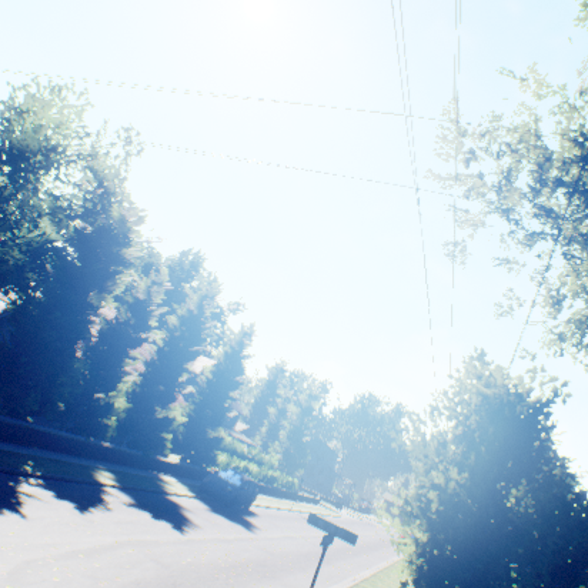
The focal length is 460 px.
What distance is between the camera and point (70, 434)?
2086 centimetres

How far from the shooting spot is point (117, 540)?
1256 cm

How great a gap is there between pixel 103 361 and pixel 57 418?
303 centimetres

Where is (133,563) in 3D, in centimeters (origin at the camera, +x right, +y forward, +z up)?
(-357, 1140, -606)

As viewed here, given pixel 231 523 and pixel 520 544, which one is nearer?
pixel 520 544

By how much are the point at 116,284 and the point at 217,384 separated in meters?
13.6

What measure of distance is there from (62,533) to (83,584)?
2.63m

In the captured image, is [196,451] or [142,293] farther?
[196,451]

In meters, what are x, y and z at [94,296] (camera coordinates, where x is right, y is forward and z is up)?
(-8.76, 21.43, 0.03)

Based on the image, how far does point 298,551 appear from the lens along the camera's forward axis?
21734 mm

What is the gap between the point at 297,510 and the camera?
40072 millimetres

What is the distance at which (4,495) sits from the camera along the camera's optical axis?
1228cm

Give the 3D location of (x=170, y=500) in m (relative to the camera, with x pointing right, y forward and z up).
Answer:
(-5.14, 21.02, -8.71)

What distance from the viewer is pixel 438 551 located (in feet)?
26.9

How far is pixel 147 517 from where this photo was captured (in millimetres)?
16257

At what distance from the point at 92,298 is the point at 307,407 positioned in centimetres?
5942

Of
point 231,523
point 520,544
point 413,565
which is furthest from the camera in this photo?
point 231,523

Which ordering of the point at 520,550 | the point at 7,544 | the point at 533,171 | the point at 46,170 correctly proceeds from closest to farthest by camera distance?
1. the point at 520,550
2. the point at 7,544
3. the point at 533,171
4. the point at 46,170

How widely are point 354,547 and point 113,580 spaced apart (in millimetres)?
26149

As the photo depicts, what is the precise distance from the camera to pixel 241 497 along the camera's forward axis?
1057 inches

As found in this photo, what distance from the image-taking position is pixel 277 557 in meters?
18.6

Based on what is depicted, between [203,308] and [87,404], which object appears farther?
[203,308]

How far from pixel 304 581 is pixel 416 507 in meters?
11.2
